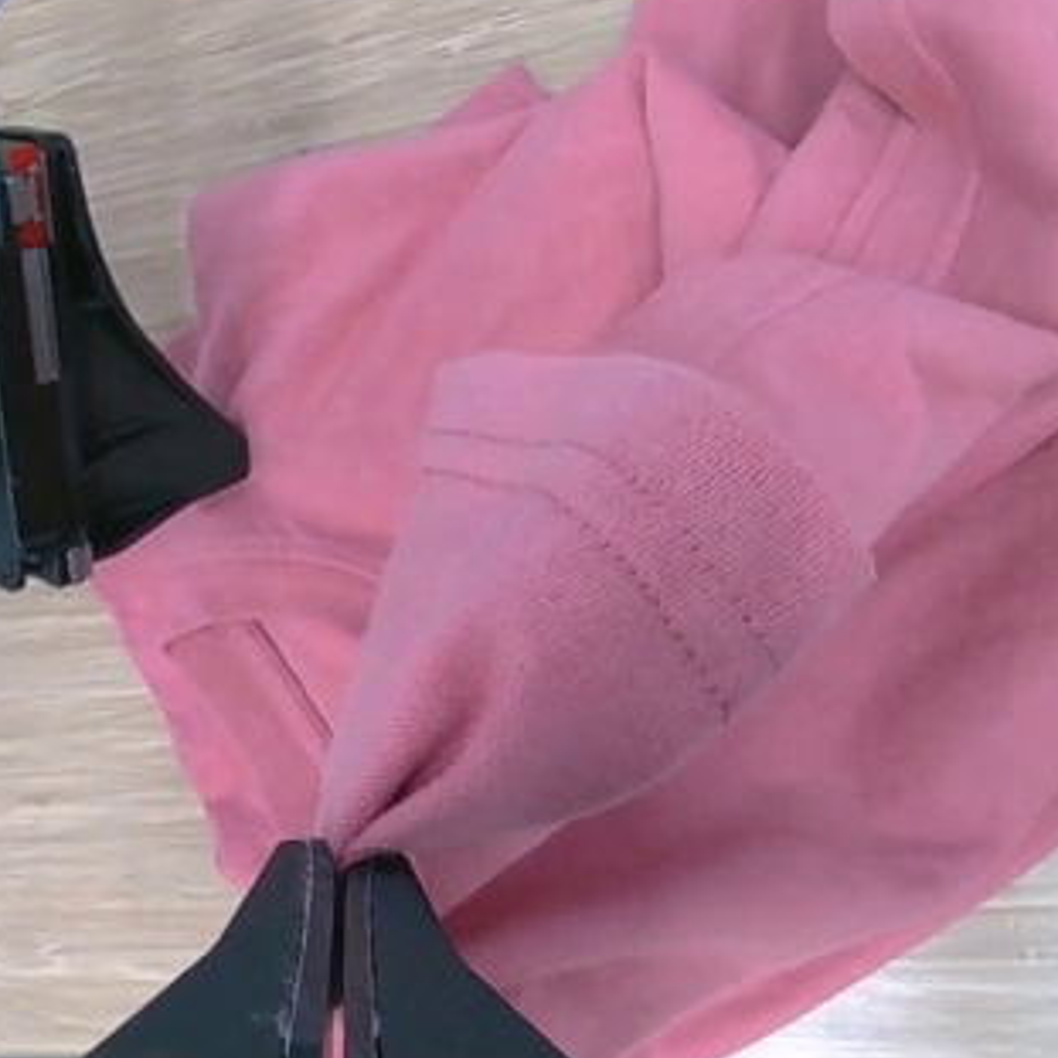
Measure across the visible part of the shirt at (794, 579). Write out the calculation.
Actual span: about 25.4 cm
Endpoints: (484, 89), (993, 894)
Span in pixels = sqrt((993 - 484)^2 + (894 - 89)^2) = 952 px
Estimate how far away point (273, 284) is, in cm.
37.3
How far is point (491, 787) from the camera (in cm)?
14.1
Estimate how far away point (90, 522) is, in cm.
33.5
